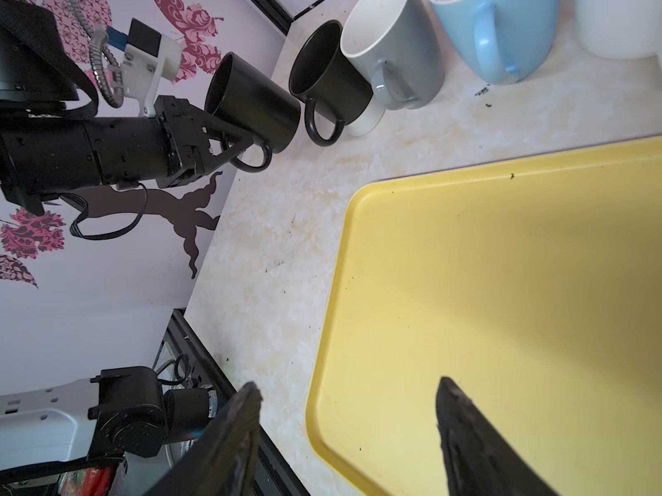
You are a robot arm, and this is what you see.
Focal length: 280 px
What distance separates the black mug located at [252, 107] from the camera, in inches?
12.8 in
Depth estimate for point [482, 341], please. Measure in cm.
21.0 cm
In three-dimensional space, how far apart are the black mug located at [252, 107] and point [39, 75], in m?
0.170 m
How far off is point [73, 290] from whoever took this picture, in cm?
58.5 cm
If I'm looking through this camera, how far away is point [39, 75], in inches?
8.6 in
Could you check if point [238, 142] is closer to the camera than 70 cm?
yes
